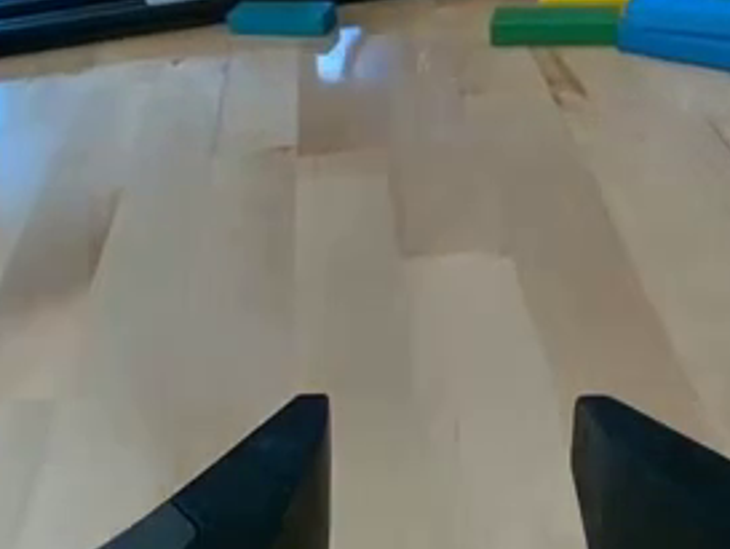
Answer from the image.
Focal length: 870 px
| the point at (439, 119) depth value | 0.47 metres |
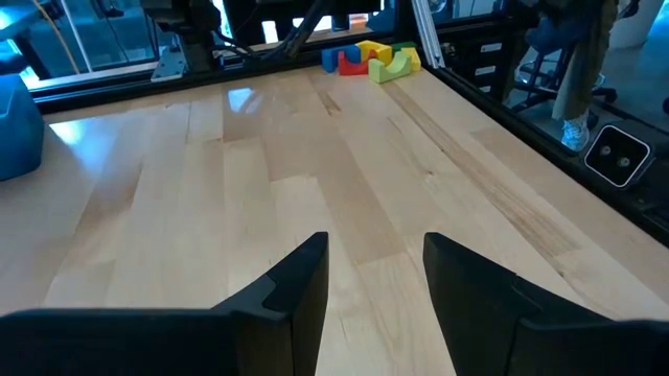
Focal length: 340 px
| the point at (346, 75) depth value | 0.55 metres |
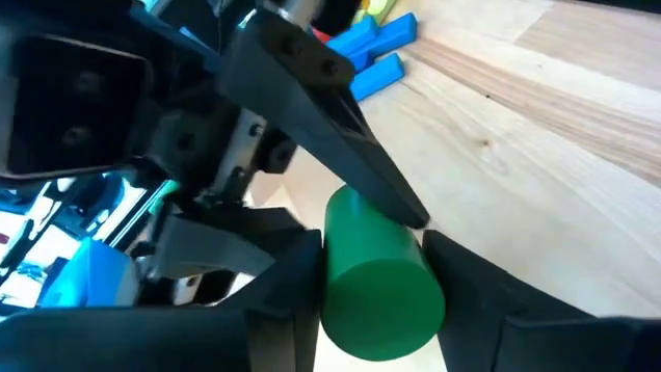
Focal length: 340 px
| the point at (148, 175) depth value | 0.14 metres |
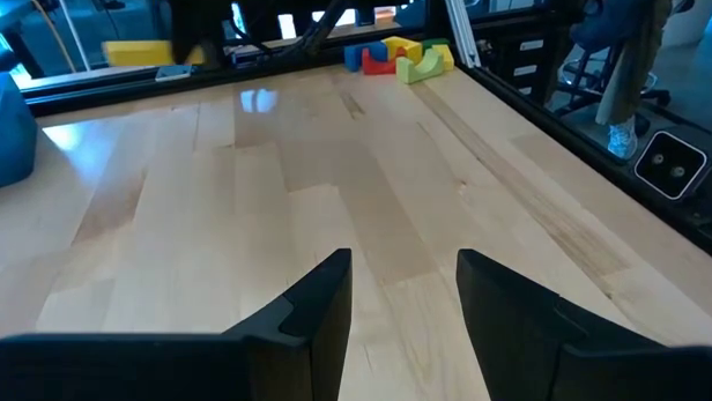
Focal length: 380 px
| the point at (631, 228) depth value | 0.29 metres |
